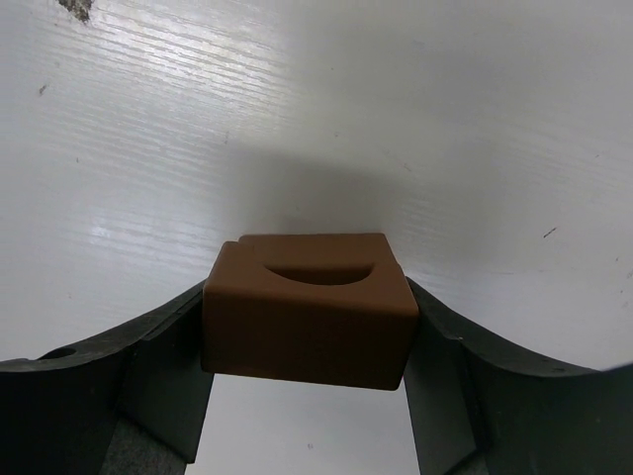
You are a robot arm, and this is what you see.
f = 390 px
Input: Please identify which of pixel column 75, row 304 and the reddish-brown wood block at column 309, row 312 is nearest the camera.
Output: reddish-brown wood block at column 309, row 312
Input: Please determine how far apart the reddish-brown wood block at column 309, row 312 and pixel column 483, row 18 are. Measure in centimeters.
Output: 11.4
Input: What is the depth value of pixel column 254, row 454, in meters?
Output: 0.209
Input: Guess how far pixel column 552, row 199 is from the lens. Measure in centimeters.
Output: 15.8
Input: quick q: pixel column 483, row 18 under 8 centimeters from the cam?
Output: no
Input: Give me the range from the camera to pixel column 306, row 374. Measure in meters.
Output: 0.112
